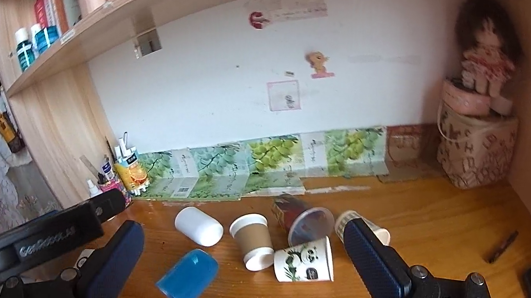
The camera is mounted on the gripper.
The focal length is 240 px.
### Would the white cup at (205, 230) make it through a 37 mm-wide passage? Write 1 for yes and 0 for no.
0

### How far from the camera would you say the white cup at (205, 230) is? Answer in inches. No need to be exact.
Approximately 17 in.

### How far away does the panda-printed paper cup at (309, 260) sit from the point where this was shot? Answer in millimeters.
310 mm from the camera.

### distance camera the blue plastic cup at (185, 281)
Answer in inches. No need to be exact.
About 13 in.

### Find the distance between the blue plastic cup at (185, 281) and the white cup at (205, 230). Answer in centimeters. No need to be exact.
My estimate is 12 cm.

